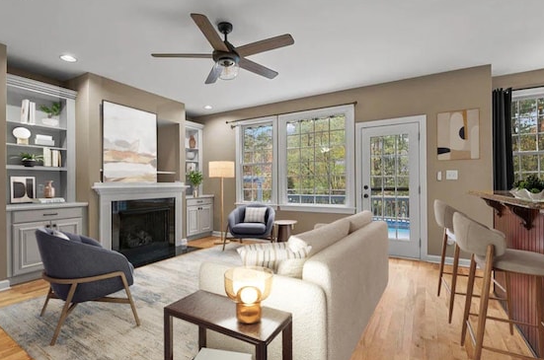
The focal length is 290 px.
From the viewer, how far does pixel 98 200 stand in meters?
3.90

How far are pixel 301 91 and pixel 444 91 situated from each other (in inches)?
80.3

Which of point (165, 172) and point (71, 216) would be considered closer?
point (71, 216)

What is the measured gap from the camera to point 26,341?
1966mm

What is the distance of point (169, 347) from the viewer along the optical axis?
1.36 meters

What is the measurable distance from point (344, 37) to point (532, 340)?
297 cm

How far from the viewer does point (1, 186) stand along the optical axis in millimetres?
2962

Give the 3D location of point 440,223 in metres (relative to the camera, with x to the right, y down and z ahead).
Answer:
(1.44, 0.38, 2.58)

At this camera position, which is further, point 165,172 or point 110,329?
point 165,172

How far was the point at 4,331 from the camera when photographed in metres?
2.10

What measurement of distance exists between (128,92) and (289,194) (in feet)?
10.5

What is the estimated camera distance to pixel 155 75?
4036 millimetres

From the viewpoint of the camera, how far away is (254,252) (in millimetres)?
1660

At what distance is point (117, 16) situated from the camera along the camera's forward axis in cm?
258

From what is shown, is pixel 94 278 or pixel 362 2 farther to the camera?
pixel 362 2

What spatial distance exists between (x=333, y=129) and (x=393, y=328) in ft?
11.1

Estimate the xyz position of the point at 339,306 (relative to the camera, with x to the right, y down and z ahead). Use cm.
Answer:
(36, 68, 157)

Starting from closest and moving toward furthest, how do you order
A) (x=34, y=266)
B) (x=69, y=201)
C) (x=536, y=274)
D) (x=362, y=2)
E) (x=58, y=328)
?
(x=536, y=274)
(x=58, y=328)
(x=362, y=2)
(x=34, y=266)
(x=69, y=201)

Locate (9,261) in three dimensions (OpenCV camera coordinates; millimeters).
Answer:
(-2901, 905, 3037)

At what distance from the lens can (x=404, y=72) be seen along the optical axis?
4156 millimetres

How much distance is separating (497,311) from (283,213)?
3372 mm

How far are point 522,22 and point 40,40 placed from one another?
479cm

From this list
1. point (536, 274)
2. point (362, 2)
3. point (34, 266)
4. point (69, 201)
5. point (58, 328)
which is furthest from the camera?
point (69, 201)
